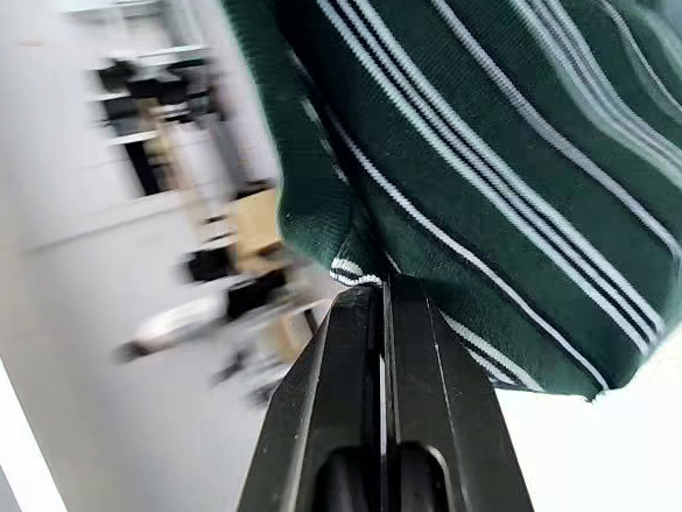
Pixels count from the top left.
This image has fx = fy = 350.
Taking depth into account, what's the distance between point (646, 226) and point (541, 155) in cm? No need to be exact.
4
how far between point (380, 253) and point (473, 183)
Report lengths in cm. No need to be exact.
3
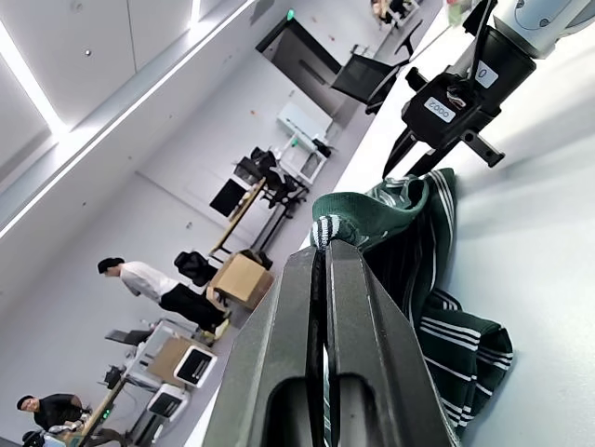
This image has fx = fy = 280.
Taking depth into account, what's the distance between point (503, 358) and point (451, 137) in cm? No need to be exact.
17
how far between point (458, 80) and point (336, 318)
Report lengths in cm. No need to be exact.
25
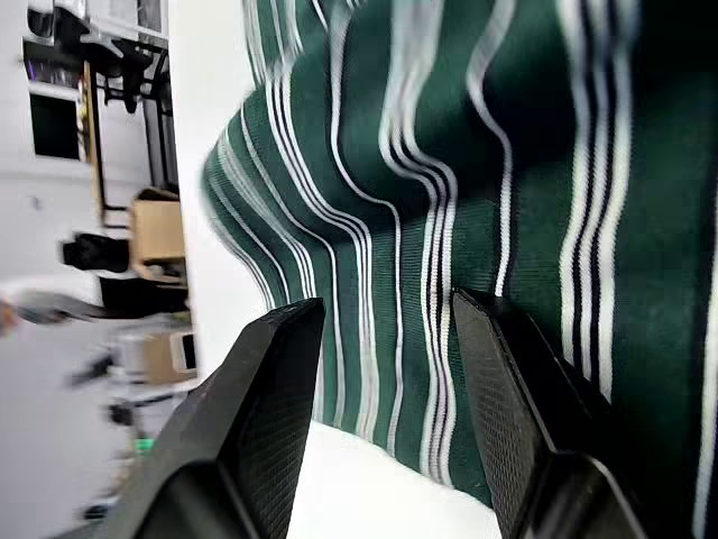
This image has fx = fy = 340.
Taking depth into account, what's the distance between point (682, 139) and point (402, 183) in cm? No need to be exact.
6
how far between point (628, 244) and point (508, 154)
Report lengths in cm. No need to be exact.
3
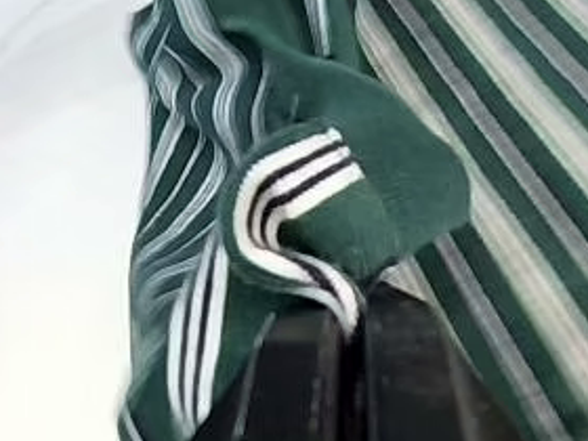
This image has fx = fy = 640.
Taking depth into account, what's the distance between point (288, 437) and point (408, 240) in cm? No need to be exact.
5
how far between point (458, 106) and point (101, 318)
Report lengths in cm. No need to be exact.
17
